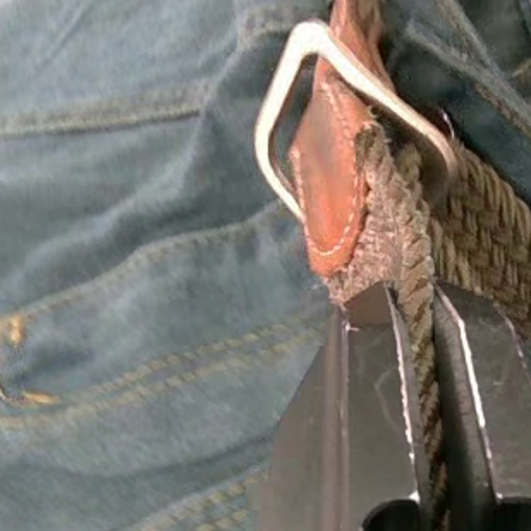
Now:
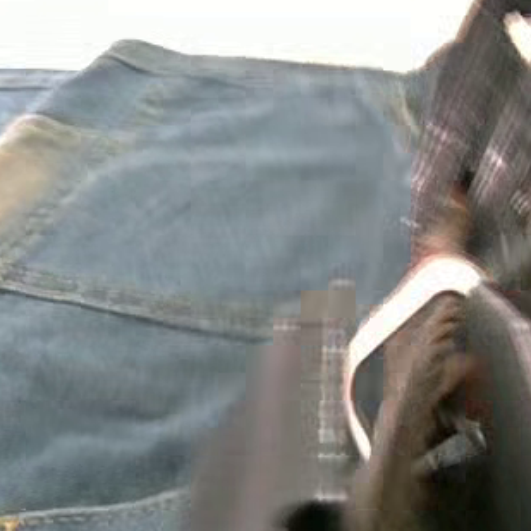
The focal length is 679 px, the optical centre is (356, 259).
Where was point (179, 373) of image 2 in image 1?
[120, 164]
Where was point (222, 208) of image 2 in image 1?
[119, 10]
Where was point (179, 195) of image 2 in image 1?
[74, 9]
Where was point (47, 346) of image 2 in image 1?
out of view
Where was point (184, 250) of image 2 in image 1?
[94, 58]
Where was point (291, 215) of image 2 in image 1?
out of view
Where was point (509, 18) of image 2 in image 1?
out of view
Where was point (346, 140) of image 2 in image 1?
out of view
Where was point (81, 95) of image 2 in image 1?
out of view
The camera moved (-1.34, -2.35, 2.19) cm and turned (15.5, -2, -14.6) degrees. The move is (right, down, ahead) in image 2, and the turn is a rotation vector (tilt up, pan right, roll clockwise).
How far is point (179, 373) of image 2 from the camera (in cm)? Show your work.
In image 1: (120, 164)
Lens distortion: small
With the camera's turn undone = (120, 164) rotated by (-15.5, 2, 14.6) degrees = (156, 294)
Disparity in y = 294 - 373 = -79 px
Pixels from centre = 294 - 259 = 35 px
Depth = (focal length * move down - pixels from centre * move ahead) / disparity = (679 * (-2.35) - 35 * 2.19) / (-79) = (-1595.65 - 76.65) / (-79) = -1672.3 / (-79) = 21.2 cm
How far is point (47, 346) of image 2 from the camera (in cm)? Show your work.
In image 1: out of view, so can't triangulate
Estimated depth: about 22.5 cm
